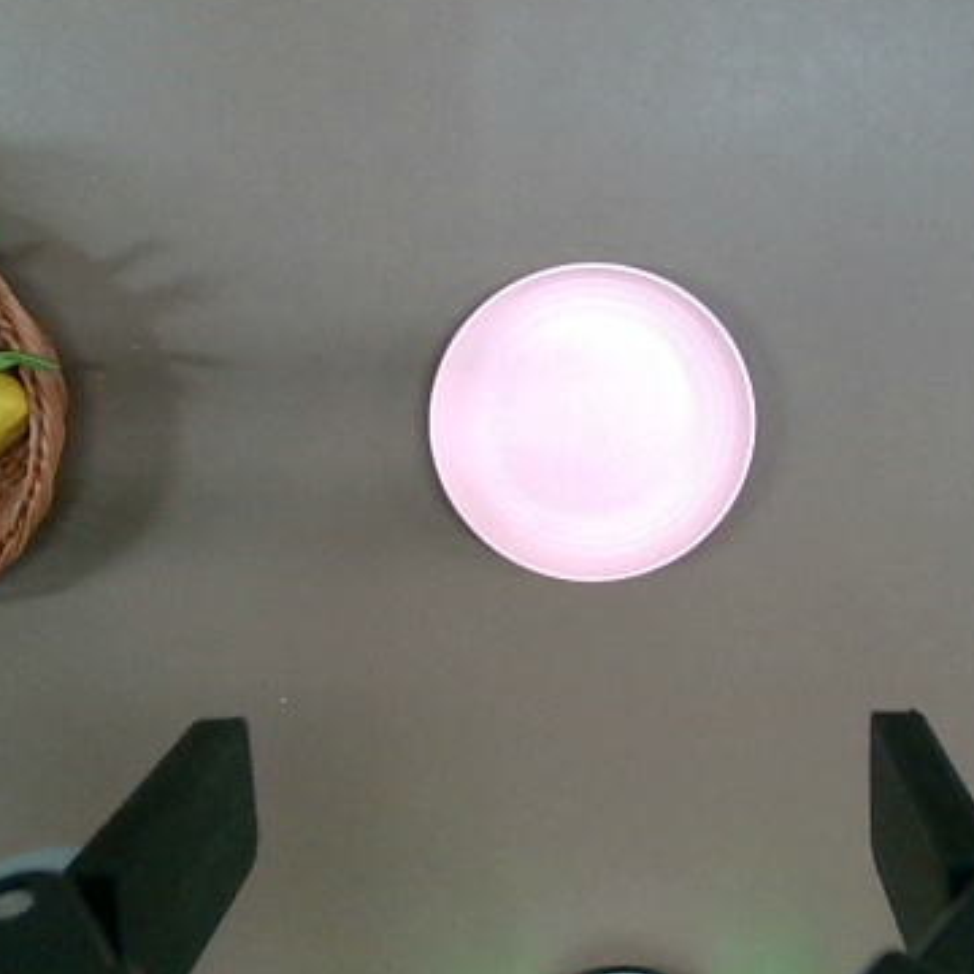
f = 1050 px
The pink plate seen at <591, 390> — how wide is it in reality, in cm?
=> 19.5 cm
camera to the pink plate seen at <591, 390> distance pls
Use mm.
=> 646 mm
